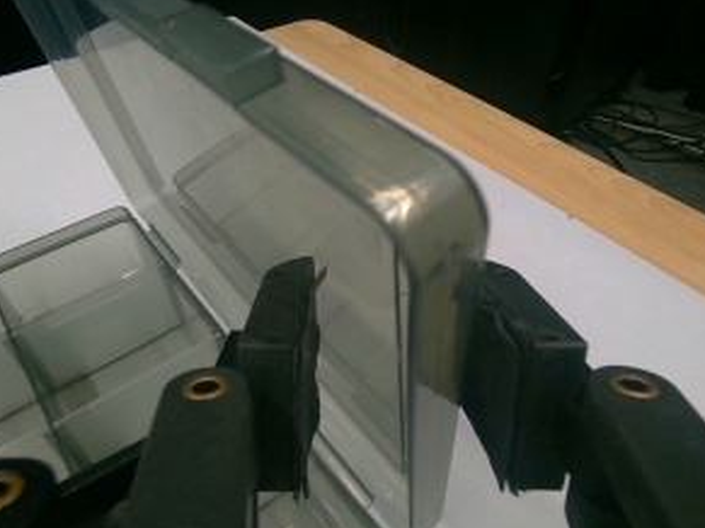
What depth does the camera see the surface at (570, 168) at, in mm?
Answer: The distance from the camera to the surface at (570, 168) is 387 mm.
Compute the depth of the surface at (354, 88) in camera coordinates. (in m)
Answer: The surface at (354, 88) has a depth from the camera of 0.468 m.
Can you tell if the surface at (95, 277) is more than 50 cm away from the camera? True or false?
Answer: False
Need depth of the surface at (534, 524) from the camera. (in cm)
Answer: The estimated depth of the surface at (534, 524) from the camera is 19.2 cm.
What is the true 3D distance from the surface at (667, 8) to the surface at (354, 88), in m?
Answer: Going straight from the surface at (667, 8) to the surface at (354, 88) covers 1.650 m.
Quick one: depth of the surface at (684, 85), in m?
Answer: In this image, the depth of the surface at (684, 85) is roughly 1.752 m.
